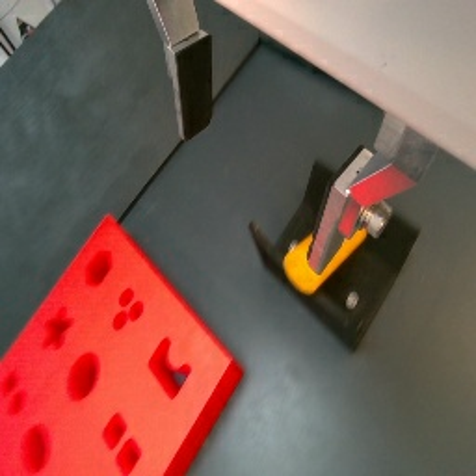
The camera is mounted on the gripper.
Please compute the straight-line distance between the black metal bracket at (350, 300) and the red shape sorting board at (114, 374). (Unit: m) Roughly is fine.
Roughly 0.25m.
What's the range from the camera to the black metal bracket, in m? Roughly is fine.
Roughly 0.29m.
